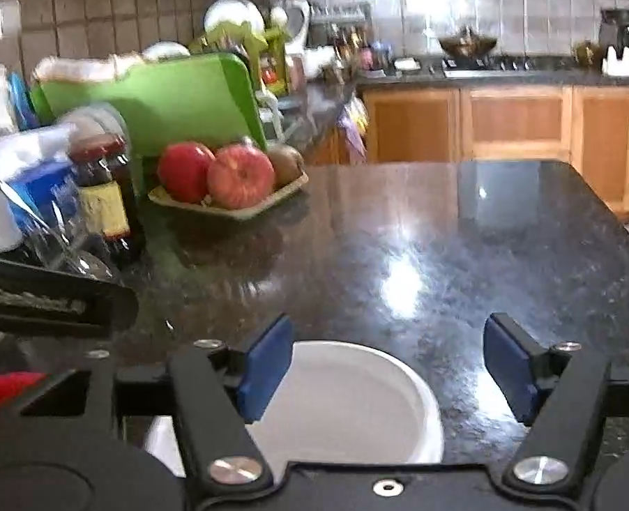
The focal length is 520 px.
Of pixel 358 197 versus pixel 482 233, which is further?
pixel 358 197

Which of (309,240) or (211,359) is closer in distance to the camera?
(211,359)

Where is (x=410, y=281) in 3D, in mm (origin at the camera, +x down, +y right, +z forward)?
(24, 83, 451)

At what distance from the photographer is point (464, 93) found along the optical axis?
2438 millimetres

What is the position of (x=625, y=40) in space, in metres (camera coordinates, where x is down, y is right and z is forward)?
(-1.162, 1.686, 2.298)

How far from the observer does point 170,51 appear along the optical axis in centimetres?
132.3

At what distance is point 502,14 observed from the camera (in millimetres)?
2714

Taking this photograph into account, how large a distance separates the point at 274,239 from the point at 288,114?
54.53 inches

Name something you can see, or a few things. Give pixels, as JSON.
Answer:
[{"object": "white plate", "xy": [358, 399]}]

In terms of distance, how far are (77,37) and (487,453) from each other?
1.440 meters

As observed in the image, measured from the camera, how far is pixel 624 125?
232.1cm

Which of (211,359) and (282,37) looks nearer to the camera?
(211,359)

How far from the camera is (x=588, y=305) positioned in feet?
1.231

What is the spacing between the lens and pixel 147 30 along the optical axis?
163.4 centimetres

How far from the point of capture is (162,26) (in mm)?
1722

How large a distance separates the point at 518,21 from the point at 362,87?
1.141 m

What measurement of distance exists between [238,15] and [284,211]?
1558 mm

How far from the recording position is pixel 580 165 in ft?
8.154
